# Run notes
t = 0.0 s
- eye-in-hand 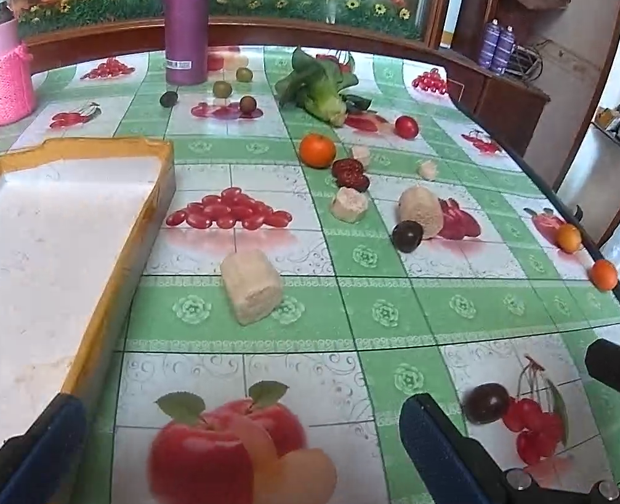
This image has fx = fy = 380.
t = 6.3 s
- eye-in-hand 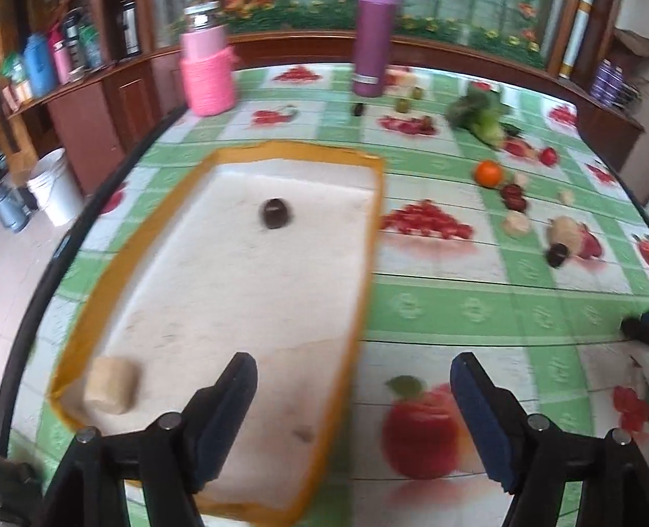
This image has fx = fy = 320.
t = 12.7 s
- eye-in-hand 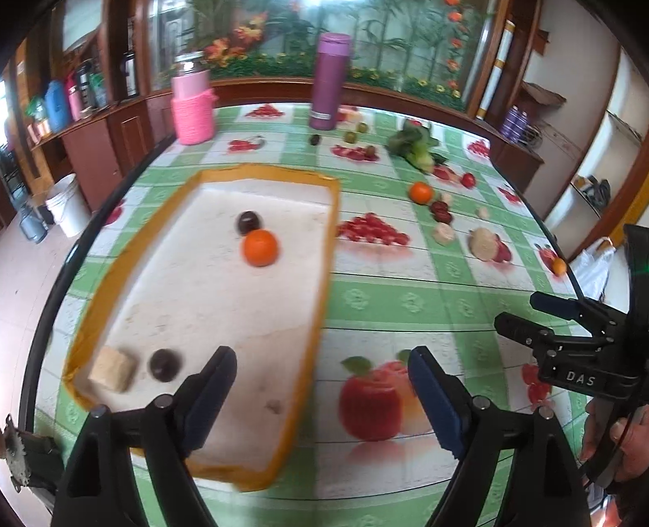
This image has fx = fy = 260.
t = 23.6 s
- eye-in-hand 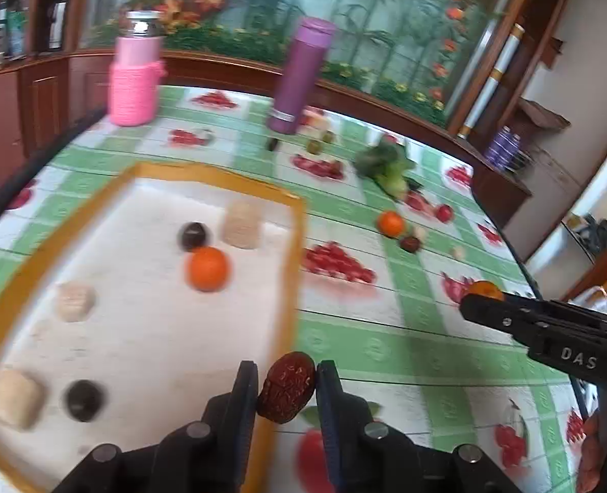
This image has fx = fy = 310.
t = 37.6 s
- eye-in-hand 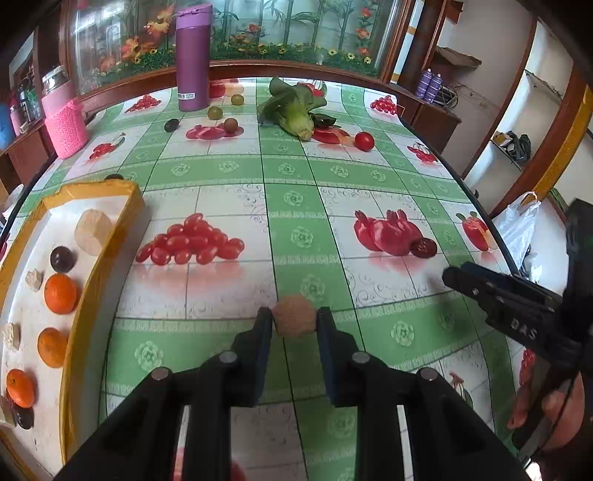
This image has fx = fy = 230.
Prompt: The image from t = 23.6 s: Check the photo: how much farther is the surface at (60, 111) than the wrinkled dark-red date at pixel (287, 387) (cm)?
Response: 90.7 cm

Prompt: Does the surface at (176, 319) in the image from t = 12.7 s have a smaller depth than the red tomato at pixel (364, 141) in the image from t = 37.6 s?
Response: yes

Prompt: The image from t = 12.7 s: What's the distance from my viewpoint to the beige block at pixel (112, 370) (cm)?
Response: 12.7 cm

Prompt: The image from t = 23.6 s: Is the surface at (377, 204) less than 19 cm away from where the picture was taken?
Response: no

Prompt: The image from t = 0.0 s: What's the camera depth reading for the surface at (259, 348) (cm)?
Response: 20.8 cm

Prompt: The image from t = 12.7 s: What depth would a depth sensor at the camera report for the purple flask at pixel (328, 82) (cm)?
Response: 40.9 cm

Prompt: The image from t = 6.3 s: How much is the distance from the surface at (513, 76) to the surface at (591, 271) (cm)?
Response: 121.4 cm

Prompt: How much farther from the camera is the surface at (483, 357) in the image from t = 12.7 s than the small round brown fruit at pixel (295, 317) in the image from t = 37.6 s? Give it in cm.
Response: 8.8 cm

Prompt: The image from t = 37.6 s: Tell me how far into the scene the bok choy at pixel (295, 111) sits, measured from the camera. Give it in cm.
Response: 28.2 cm

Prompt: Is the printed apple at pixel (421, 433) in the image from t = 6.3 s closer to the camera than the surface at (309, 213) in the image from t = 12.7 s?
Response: yes

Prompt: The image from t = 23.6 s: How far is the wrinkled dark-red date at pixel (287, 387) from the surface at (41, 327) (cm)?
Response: 19.2 cm

